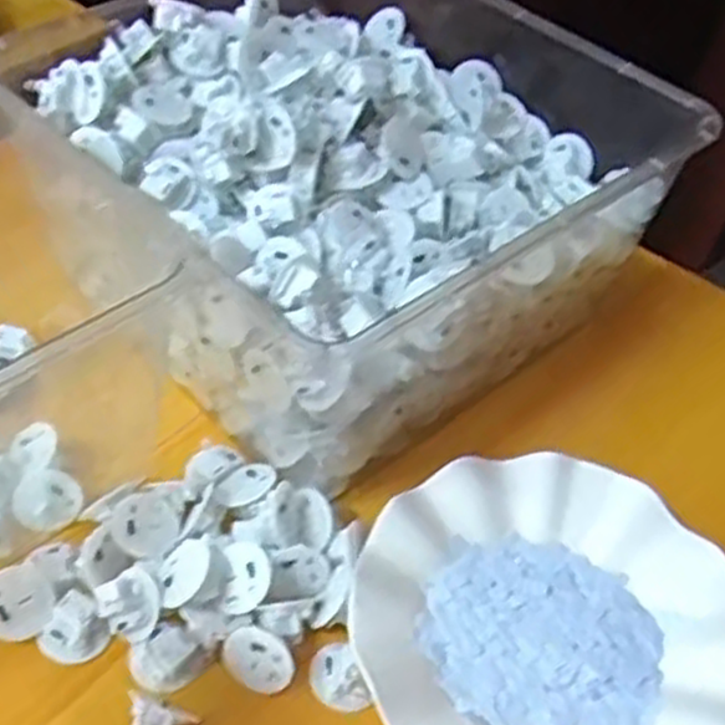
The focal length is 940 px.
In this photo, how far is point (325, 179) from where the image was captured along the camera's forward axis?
1.791 ft

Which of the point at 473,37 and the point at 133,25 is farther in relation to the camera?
the point at 473,37

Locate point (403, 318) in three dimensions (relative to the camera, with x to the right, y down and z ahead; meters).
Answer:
(0.019, -0.020, 0.438)

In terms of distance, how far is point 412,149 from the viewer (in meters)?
0.559

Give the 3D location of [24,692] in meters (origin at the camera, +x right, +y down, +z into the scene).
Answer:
(-0.153, 0.149, 0.416)

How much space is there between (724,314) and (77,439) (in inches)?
16.34

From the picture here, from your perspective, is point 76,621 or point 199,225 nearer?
point 76,621

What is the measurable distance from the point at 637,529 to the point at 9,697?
1.026ft

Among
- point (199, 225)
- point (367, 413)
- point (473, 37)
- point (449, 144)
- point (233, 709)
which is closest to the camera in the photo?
point (233, 709)

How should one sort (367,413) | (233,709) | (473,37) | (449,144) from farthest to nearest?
(473,37), (449,144), (367,413), (233,709)

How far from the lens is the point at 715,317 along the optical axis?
0.627 meters

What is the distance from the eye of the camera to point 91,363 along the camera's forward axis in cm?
50.0

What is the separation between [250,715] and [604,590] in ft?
0.598

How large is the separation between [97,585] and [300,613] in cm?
9.4

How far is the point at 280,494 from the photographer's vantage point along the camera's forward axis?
0.454 meters

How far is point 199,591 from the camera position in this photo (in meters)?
0.423

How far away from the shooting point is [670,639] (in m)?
0.444

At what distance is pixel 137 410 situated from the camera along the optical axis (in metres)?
0.497

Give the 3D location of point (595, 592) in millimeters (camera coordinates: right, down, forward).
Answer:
(114, 112, 462)

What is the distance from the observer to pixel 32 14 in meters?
0.841

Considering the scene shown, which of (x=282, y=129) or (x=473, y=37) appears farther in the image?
(x=473, y=37)

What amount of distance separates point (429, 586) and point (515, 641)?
47mm

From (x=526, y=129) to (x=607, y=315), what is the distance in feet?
0.484
